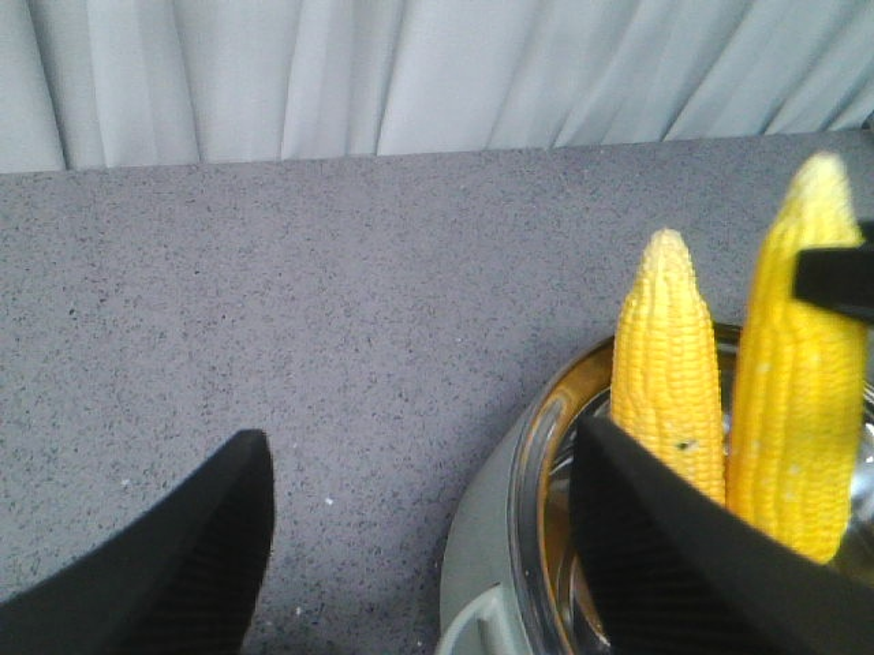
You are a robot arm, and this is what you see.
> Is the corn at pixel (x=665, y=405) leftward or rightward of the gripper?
right
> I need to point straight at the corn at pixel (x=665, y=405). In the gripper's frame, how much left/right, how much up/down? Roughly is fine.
right: 0.10 m / down: 0.07 m
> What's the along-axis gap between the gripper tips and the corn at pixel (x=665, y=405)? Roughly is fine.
0.14 m
